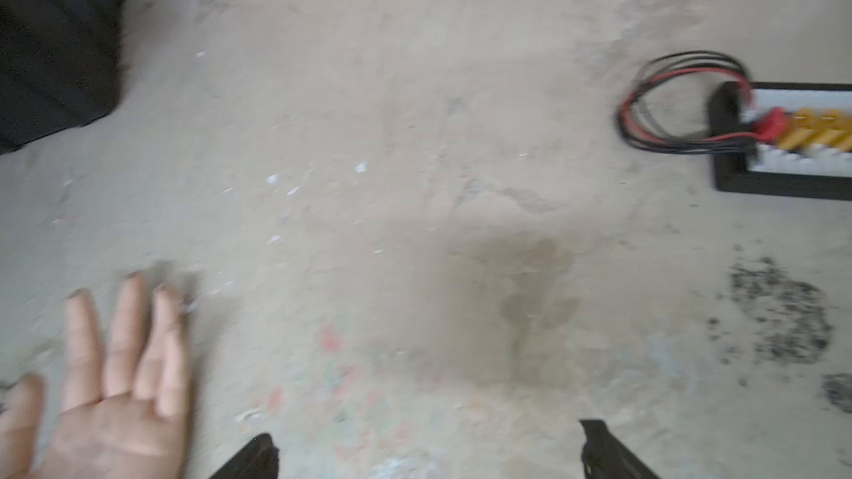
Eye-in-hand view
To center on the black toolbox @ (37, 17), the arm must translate left.
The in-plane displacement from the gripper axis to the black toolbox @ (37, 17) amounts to 29.7 cm to the left and 13.0 cm up.
